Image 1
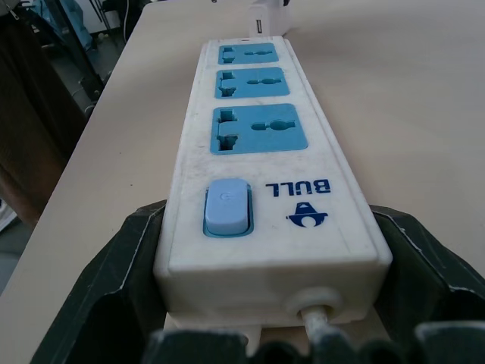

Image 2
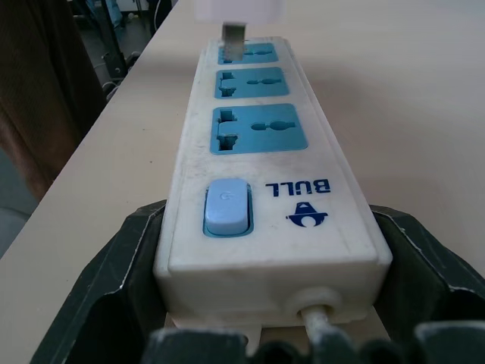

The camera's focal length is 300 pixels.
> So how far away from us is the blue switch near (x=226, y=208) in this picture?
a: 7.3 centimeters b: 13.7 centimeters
a
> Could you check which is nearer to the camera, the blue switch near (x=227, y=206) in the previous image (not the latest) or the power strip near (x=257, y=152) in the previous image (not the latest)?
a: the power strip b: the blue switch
b
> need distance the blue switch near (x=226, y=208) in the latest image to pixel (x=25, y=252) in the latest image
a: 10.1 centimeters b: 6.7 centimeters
a
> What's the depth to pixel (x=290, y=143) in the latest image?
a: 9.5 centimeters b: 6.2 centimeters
a
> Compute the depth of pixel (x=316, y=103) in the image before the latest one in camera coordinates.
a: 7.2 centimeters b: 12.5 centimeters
b
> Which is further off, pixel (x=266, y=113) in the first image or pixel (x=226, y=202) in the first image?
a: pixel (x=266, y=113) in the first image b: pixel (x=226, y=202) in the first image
a
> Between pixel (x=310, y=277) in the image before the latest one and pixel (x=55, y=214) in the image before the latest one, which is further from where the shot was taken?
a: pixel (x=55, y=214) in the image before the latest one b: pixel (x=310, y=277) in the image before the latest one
a
